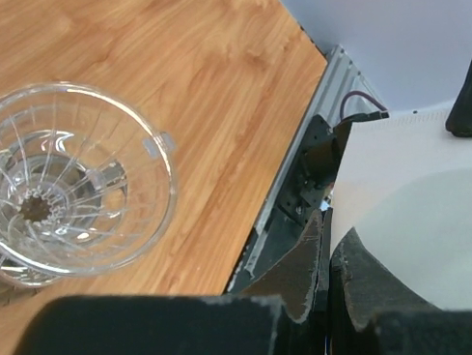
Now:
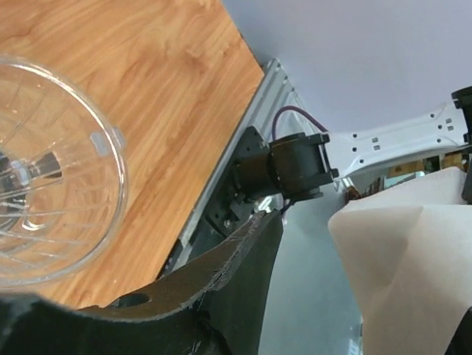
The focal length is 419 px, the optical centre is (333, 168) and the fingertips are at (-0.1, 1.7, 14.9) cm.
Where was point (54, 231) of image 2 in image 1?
[121, 226]
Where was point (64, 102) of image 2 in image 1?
[116, 115]
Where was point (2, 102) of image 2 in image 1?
[68, 121]
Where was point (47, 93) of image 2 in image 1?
[102, 110]
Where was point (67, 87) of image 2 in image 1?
[116, 103]
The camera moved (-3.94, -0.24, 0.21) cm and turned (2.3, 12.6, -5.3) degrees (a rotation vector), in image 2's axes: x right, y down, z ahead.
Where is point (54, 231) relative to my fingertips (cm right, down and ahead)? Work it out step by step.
Same point in image 1: (121, 226)
Lens distortion: small
Without the rotation = (121, 226) rotated by (-2.3, -12.6, 5.3) degrees = (-20, 226)
Disparity in x = -20 - 54 = -74 px
Pixels from centre = -20 - 333 = -353 px
Depth = (focal length · move right - pixels from centre · move ahead) / disparity = (419 · (-3.94) - (-353) · 0.21) / (-74) = (-1650.86 - (-74.13)) / (-74) = -1576.73 / (-74) = 21.3 cm
Right of the camera ≈ -14.4 cm
Down from the camera ≈ 3.3 cm
Offset = (right, down, depth) - fingertips = (-14.4, 3.3, 21.3) - (-0.1, 1.7, 14.9) = (-14.3, 1.6, 6.4) cm
Between the fingers? no
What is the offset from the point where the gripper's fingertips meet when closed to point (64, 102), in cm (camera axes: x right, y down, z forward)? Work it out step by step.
Same point in image 1: (116, 115)
Lens distortion: small
Without the rotation = (116, 115) rotated by (-2.3, -12.6, 5.3) degrees = (-10, 98)
Disparity in x = -10 - 64 = -74 px
Pixels from centre = -10 - 333 = -343 px
Depth = (focal length · move right - pixels from centre · move ahead) / disparity = (419 · (-3.94) - (-343) · 0.21) / (-74) = (-1650.86 - (-72.03)) / (-74) = -1578.83 / (-74) = 21.3 cm
Right of the camera ≈ -13.8 cm
Down from the camera ≈ -3.4 cm
Offset = (right, down, depth) - fingertips = (-13.8, -3.4, 21.3) - (-0.1, 1.7, 14.9) = (-13.7, -5.1, 6.4) cm
Between the fingers? no
